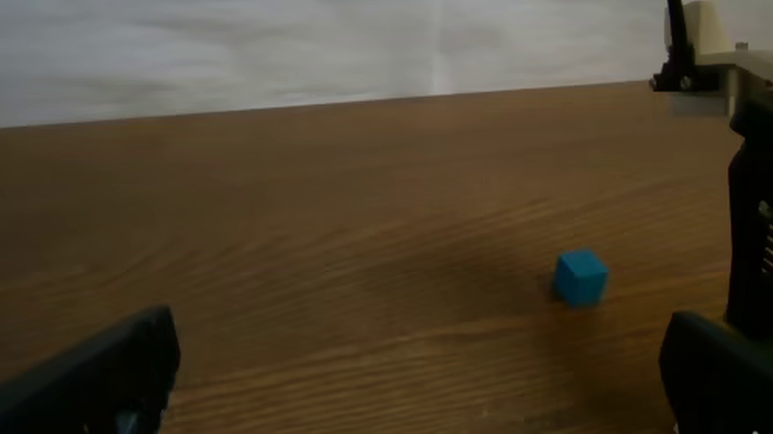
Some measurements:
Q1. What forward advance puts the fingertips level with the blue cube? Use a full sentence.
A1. The approach-axis offset between the TCP and the blue cube is 21.8cm.

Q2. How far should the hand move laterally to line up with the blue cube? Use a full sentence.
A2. The off-center distance of the blue cube from the gripper centerline is 10.5cm to the right.

